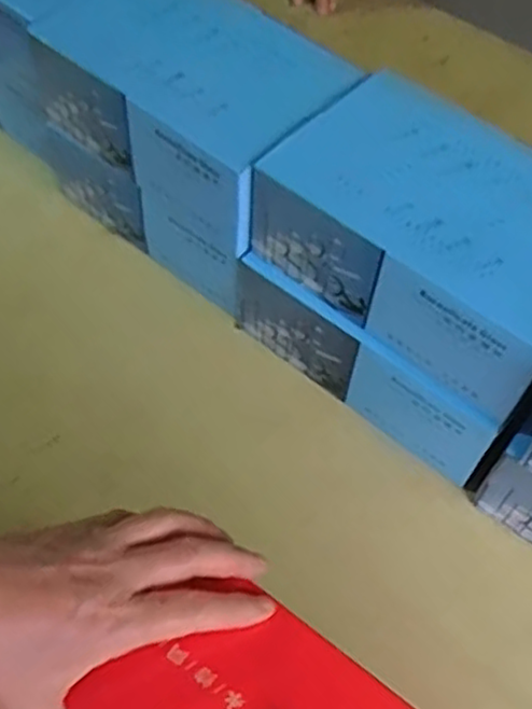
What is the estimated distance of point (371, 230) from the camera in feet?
2.03

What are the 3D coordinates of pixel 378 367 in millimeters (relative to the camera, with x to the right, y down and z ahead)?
(106, 13, 696)

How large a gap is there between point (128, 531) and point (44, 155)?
65.4cm

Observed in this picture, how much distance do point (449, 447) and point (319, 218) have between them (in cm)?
24.8

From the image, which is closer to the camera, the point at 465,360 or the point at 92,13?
the point at 465,360

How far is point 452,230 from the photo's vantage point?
62.1 centimetres

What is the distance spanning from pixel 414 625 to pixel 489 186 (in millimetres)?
397

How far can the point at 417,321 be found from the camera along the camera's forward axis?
631 millimetres

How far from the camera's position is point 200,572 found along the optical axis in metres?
0.37

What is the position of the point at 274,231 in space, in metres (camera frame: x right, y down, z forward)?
(0.007, -0.113, 0.687)

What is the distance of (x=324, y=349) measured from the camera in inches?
28.81

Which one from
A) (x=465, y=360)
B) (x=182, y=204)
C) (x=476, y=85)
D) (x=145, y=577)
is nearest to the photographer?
(x=145, y=577)

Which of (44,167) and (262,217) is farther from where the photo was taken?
(44,167)

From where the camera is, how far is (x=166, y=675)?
1.169 ft

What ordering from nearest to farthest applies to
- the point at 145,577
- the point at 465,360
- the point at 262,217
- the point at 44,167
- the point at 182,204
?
the point at 145,577 < the point at 465,360 < the point at 262,217 < the point at 182,204 < the point at 44,167

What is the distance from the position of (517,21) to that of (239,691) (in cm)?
245.0

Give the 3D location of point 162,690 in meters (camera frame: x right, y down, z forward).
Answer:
(-0.051, 0.164, 0.353)

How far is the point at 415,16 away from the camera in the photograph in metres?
1.11

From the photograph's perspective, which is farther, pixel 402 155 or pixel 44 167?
pixel 44 167

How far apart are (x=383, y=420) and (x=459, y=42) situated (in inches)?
25.10

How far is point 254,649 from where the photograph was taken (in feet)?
1.22

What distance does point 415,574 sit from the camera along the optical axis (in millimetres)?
691

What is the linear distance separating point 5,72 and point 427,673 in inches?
31.87
